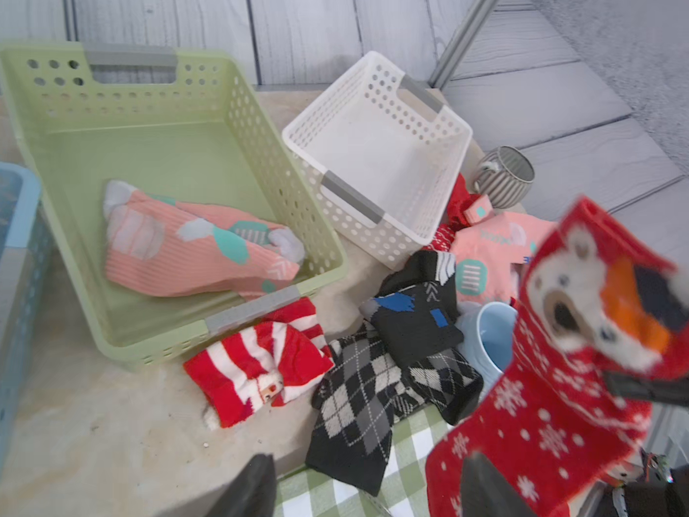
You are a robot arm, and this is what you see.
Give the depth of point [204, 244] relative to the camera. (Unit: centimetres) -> Looks like 31 centimetres.
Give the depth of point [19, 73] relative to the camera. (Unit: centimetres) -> Looks like 31 centimetres.
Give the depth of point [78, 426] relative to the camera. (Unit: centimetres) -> Looks like 26 centimetres.
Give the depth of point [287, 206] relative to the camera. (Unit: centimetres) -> Looks like 39 centimetres.
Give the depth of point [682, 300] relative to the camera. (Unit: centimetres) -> Looks like 10 centimetres.
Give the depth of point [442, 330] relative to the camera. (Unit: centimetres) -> Looks like 36 centimetres.
